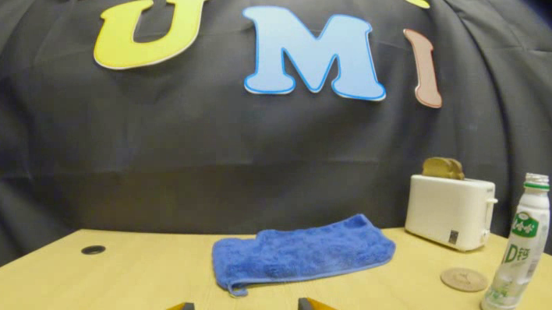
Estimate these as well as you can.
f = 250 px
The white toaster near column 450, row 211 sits 45.3 cm from the camera.
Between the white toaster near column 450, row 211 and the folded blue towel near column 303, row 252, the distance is 35.7 cm.
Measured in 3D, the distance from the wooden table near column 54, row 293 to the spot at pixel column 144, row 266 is 18.5 cm.
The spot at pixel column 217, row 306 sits 26.2 cm from the camera.
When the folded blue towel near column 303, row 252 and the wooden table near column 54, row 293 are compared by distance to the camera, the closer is the wooden table.
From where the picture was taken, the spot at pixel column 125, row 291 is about 26.6 cm away.
